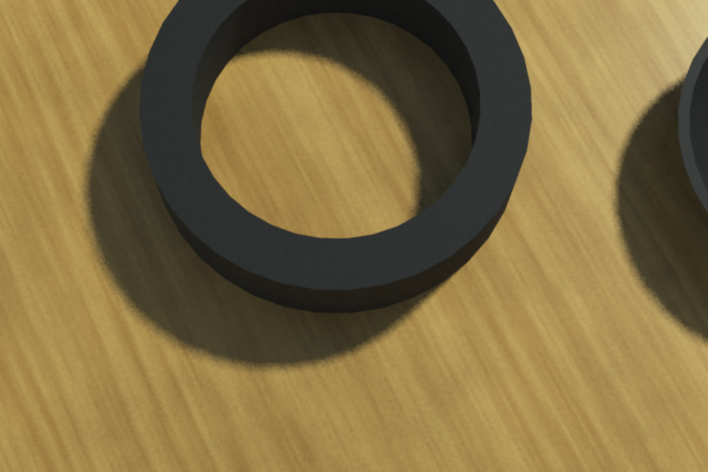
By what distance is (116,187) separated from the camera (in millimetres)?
361

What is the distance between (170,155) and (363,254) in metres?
0.056

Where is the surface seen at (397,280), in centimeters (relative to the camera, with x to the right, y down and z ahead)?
(1.1, 1.1, 32.9)

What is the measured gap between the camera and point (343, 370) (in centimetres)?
34.6

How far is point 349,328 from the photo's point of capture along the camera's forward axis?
0.350 m

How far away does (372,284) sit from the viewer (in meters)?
0.328

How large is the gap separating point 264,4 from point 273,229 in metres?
0.069

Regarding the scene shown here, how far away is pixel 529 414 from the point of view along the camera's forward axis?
1.126ft

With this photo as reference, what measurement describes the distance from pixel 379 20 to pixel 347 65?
1.7 cm

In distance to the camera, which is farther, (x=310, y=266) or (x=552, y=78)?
(x=552, y=78)

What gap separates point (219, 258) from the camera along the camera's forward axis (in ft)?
1.096

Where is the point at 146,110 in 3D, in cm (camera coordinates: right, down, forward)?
(-5.4, -3.3, 34.2)

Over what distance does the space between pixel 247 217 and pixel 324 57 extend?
64 mm

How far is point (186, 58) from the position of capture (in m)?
0.347

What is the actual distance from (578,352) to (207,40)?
12.9cm

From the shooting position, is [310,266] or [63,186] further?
[63,186]

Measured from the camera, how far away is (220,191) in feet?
1.100

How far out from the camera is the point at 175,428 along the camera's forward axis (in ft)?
1.119

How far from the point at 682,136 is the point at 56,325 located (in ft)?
0.568

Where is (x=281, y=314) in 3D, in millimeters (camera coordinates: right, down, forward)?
(-19, 21, 351)
